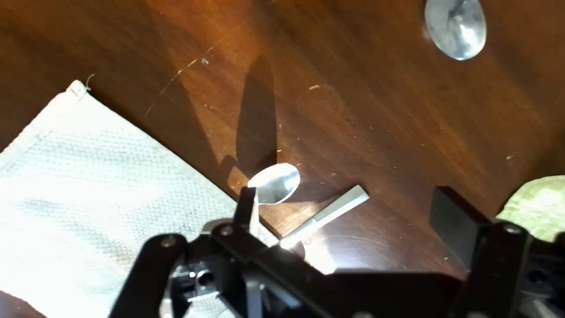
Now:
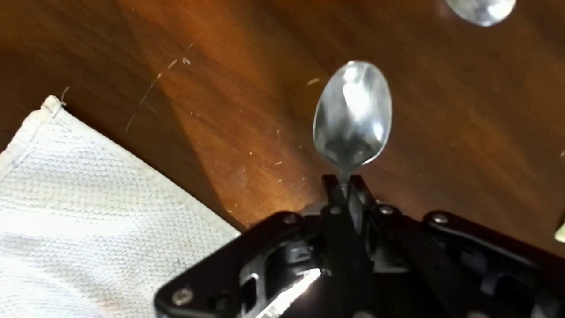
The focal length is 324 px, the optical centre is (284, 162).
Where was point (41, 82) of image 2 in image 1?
[69, 68]
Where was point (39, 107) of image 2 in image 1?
[64, 90]
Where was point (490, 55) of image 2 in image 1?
[461, 78]
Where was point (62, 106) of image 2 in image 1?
[87, 90]
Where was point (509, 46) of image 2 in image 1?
[477, 72]
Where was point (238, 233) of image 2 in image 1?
[236, 204]
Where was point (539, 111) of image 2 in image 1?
[494, 124]
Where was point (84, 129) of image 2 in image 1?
[106, 111]
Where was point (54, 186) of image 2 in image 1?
[75, 158]
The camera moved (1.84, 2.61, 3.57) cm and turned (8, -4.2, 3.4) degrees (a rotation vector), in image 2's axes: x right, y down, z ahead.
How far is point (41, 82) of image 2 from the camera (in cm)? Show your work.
Same point in image 1: (69, 68)
Lens distortion: small
With the camera's turn undone = (69, 68) rotated by (-8, 4.2, -3.4) degrees = (103, 130)
Disparity in x = 103 - 41 = 62 px
Pixels from centre = 103 - 284 = -181 px
Depth = (focal length * move right - pixels from centre * move ahead) / disparity = (324 * 1.84 - (-181) * 3.57) / 62 = (596.16 - (-646.17)) / 62 = 1242.33 / 62 = 20.0 cm
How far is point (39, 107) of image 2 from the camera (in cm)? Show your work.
Same point in image 1: (64, 90)
Lens distortion: small
With the camera's turn undone = (64, 90) rotated by (-8, 4.2, -3.4) degrees = (98, 150)
Disparity in x = 98 - 39 = 59 px
Pixels from centre = 98 - 284 = -186 px
Depth = (focal length * move right - pixels from centre * move ahead) / disparity = (324 * 1.84 - (-186) * 3.57) / 59 = (596.16 - (-664.02)) / 59 = 1260.18 / 59 = 21.4 cm
